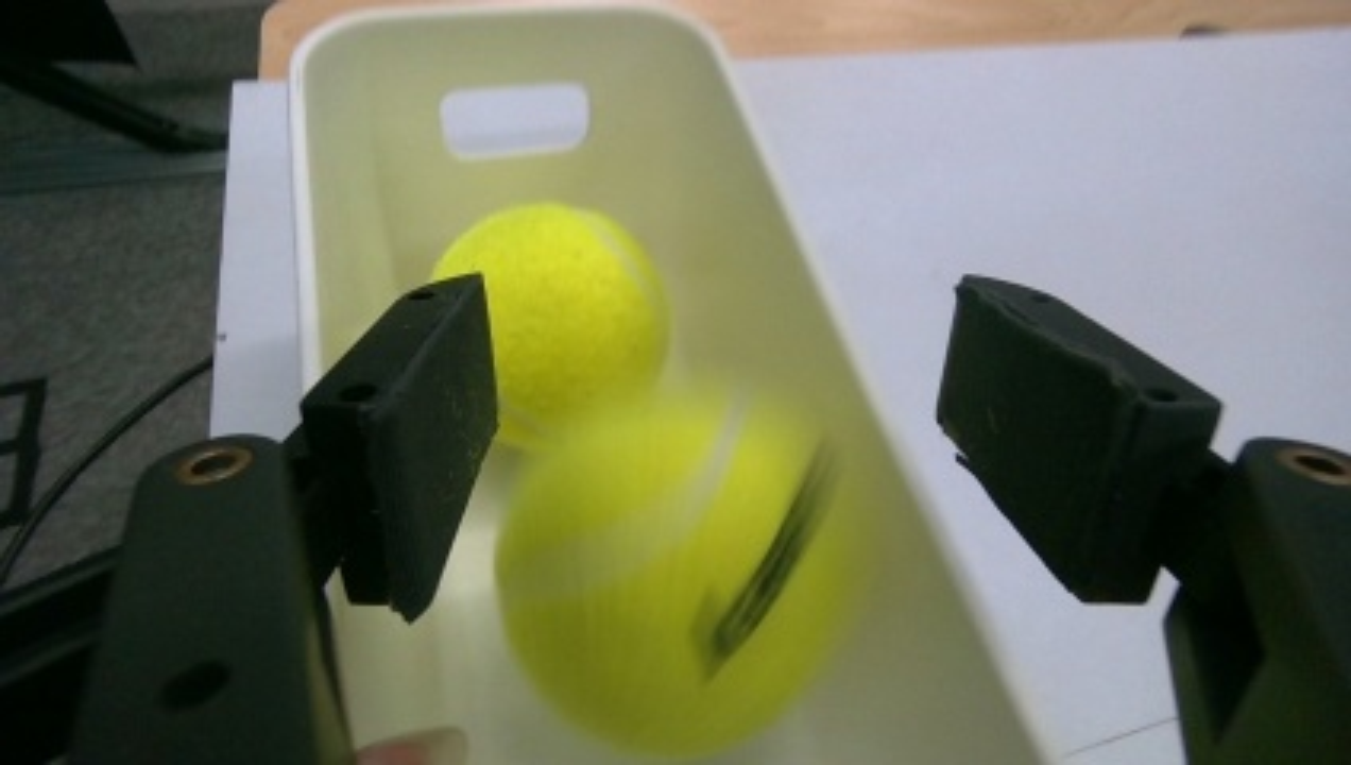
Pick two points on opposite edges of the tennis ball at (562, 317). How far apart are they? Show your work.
Actual size ≈ 5.4 cm
Endpoints: (516, 208), (599, 401)
Size in the image = √((599 - 516)² + (401 - 208)²) = 210 px
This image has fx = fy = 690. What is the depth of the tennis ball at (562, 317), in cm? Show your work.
Depth = focal length · actual size / size in the image = 690 · 5.4 / 210 = 17.7 cm
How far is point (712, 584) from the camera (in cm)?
11.8
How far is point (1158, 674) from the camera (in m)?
0.197
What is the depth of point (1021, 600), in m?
0.204
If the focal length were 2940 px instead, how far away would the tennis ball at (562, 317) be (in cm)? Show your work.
Depth = focal length · actual size / size in the image = 2940 · 5.4 / 210 = 75.6 cm
